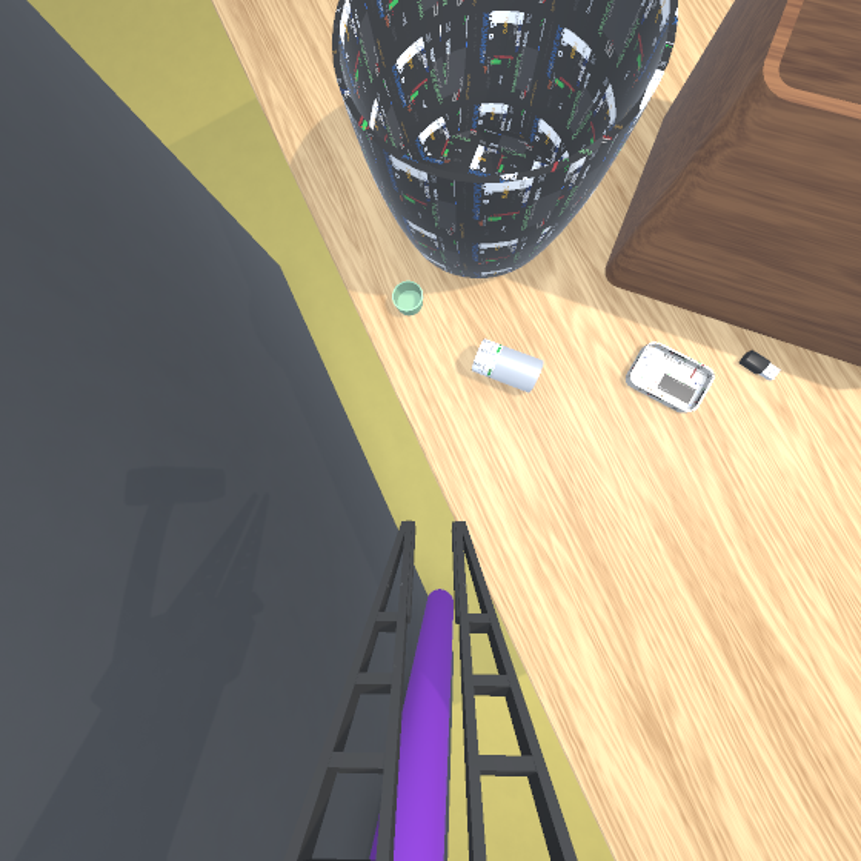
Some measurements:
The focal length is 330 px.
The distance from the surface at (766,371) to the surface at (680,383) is 74 millimetres.
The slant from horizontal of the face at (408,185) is 88°.
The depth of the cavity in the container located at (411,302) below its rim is 14 millimetres.
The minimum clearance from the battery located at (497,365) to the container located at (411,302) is 75 millimetres.
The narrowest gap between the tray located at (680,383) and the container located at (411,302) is 216 millimetres.
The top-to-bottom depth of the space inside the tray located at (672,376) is 8 millimetres.
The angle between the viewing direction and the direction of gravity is 7°.
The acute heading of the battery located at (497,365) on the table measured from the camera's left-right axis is 23°.
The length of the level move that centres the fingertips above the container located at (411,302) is 190 millimetres.
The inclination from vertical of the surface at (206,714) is 0°.
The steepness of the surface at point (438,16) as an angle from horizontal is 85°.
